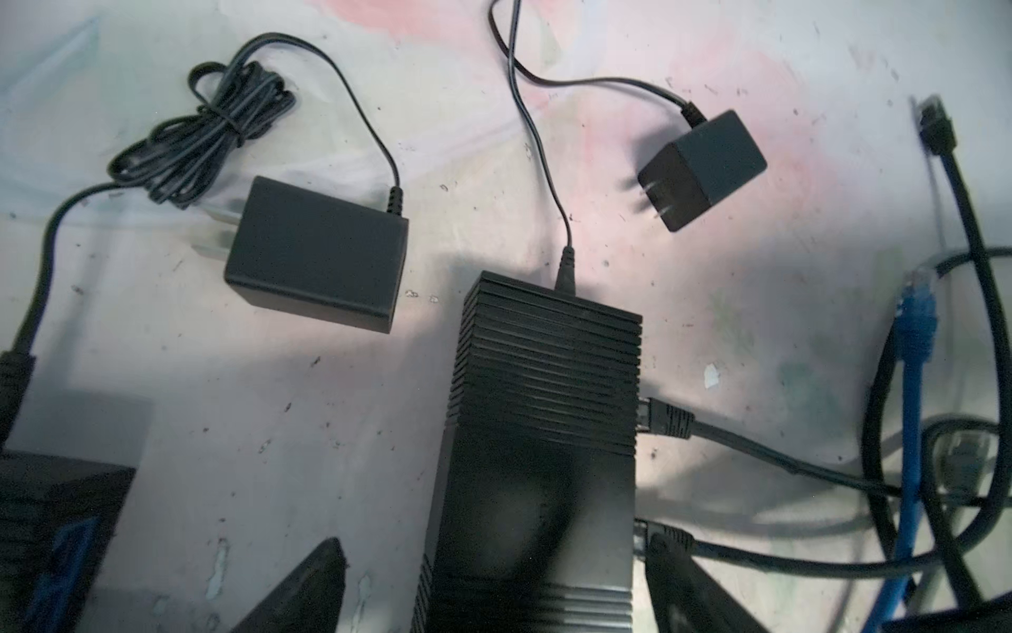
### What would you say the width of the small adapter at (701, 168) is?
1.3 inches

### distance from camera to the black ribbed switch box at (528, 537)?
4.4 inches

